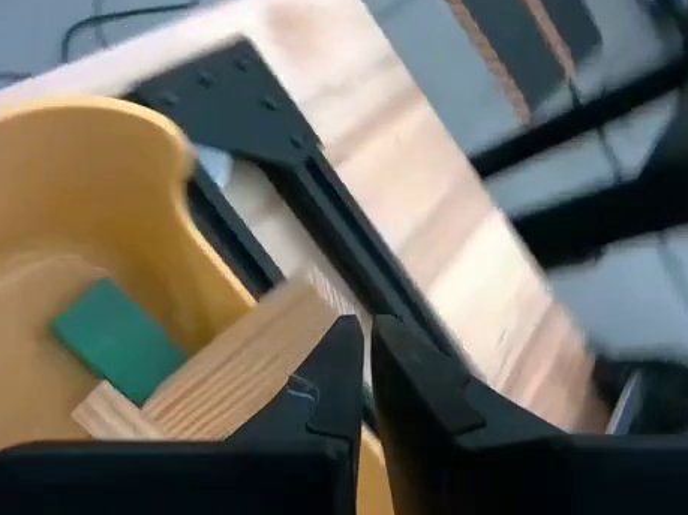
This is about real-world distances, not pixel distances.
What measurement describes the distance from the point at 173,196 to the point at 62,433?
9.2 cm

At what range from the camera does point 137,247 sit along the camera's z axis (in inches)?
6.76

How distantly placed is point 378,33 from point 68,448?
317 millimetres

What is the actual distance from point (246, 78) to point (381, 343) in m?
0.17

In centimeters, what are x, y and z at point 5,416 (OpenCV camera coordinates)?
(-11.2, 5.3, 15.6)

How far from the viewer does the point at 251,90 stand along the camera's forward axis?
0.22 meters

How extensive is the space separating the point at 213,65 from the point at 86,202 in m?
0.09

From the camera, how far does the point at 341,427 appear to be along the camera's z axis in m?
0.06

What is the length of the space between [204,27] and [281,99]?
5.7 centimetres

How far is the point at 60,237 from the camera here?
6.56 inches

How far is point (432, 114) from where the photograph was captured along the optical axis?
31.6 cm

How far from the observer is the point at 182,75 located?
199mm

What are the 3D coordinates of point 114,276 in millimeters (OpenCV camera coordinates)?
(-87, 7, 181)

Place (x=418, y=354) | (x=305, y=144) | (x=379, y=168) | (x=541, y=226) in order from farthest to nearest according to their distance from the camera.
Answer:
(x=541, y=226)
(x=379, y=168)
(x=305, y=144)
(x=418, y=354)

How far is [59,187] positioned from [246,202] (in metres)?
0.10

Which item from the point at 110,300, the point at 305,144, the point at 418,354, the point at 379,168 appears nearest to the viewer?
the point at 418,354

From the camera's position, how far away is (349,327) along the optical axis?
0.10 m

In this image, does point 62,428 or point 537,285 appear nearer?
point 62,428

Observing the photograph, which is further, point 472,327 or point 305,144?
point 472,327

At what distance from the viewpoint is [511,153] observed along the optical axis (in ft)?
3.76

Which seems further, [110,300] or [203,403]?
[110,300]

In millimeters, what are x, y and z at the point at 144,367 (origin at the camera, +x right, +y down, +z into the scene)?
(-73, 40, 176)

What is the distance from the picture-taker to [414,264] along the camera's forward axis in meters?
0.28
